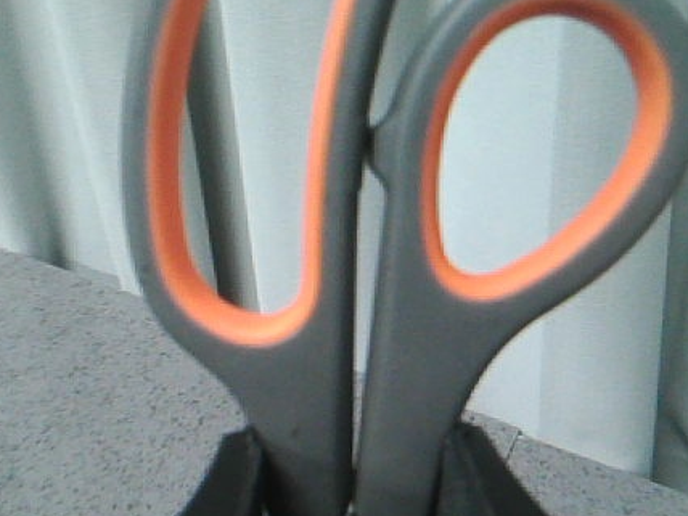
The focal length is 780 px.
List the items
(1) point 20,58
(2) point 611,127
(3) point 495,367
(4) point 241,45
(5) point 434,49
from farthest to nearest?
(1) point 20,58 → (3) point 495,367 → (4) point 241,45 → (2) point 611,127 → (5) point 434,49

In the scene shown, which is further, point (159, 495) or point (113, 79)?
point (113, 79)

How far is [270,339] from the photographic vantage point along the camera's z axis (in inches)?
4.38

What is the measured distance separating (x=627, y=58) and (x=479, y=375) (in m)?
0.048

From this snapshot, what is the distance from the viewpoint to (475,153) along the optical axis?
0.375m

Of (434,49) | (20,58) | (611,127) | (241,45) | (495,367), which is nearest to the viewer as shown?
(434,49)

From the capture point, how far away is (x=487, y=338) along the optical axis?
0.109m

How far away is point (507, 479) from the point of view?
0.308 ft

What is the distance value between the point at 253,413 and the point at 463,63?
0.057 m

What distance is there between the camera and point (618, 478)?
41.3cm

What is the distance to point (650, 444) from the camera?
0.428 meters

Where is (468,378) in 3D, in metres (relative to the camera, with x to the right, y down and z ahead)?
(0.018, 0.017, 0.110)

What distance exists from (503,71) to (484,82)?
0.013 meters

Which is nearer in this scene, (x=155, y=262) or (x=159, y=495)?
(x=155, y=262)

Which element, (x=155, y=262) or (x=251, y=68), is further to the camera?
(x=251, y=68)

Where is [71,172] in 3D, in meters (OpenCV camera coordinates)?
(-0.194, -0.061, 0.568)

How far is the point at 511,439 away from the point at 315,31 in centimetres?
24.2

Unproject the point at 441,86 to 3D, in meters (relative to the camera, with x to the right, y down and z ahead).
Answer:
(0.013, -0.023, 0.105)

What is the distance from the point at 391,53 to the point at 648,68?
11.66 inches

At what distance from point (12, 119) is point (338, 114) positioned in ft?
1.674

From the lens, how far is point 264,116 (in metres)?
0.413

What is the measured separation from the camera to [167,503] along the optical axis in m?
0.402

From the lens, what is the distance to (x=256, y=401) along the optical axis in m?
0.112
